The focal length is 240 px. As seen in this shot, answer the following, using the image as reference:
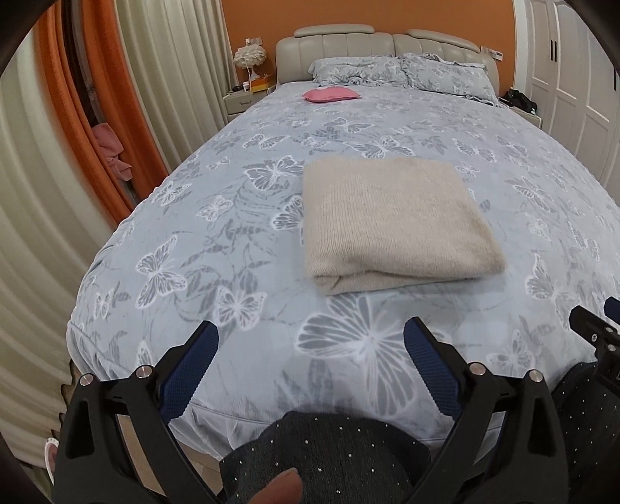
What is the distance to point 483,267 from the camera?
20.2cm

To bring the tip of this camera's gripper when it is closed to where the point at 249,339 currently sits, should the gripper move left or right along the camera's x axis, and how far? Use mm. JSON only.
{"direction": "left", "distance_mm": 64}

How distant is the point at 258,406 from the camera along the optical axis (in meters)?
0.192

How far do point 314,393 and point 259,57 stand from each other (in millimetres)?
2271

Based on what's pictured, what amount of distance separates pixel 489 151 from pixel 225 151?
757 mm

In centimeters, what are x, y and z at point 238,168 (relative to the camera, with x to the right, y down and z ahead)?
(-16.4, -19.2, 50.9)

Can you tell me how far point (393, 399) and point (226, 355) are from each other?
0.175m

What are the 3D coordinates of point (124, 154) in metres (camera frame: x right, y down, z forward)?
(-0.995, -0.528, 0.920)

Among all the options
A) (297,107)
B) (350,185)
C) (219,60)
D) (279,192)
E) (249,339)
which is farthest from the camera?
(219,60)

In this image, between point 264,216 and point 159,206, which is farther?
point 159,206

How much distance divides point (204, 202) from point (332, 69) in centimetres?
138.2

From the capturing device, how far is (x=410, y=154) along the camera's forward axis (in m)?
0.481

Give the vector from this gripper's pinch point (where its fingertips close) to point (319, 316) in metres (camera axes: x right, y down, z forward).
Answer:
(0.011, 0.034, 0.117)

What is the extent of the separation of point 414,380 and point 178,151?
5.396 ft

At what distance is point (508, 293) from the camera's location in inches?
8.86

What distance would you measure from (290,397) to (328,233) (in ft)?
0.536

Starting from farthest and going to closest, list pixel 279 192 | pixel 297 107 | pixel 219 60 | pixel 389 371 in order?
pixel 219 60 > pixel 297 107 > pixel 279 192 > pixel 389 371

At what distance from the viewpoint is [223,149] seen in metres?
0.618

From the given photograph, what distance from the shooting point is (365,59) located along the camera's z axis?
1195mm

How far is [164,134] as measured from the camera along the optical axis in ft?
3.646

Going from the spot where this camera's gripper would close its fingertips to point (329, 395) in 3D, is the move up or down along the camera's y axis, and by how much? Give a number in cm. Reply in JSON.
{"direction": "down", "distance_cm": 9.6}

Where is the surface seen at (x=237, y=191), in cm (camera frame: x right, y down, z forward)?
(-13.9, -11.6, 43.7)

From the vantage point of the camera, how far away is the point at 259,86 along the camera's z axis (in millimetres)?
1550

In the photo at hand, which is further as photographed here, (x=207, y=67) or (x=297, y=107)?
(x=207, y=67)

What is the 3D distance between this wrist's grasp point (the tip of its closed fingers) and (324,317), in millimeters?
123

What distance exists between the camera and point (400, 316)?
236 millimetres

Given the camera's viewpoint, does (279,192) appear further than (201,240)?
Yes
